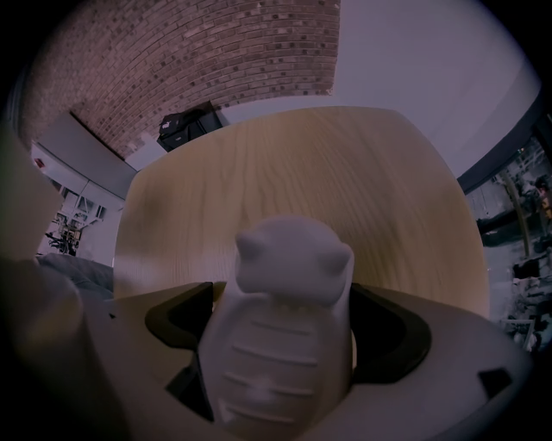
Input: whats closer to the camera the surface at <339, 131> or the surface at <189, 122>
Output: The surface at <339, 131>
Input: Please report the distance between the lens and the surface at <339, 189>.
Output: 12.3 cm
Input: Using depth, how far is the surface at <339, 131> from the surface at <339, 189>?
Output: 10.5 cm
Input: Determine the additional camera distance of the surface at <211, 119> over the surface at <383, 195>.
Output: 76.2 cm
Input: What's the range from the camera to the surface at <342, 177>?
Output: 12.8 cm
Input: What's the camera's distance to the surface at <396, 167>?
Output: 13.0 cm
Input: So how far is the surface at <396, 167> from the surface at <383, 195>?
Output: 6.3 cm
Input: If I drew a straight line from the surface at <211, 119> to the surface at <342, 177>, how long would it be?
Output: 129.0 cm
